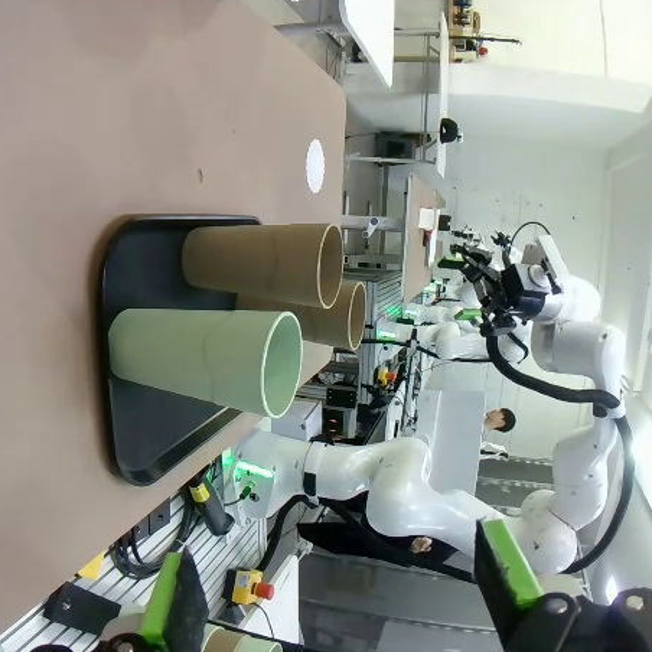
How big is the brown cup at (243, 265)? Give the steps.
Actual size: about 16.9 cm
Endpoints: (182, 265), (342, 265)
Size in the image = 342 - 182 = 160 px
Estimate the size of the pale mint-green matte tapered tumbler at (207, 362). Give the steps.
Actual size: about 16.9 cm
Endpoints: (110, 359), (301, 365)
Size in the image = sqrt((301 - 110)^2 + (365 - 359)^2) = 191 px
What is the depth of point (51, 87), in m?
0.310
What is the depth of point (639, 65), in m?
3.447
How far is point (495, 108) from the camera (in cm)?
392.2
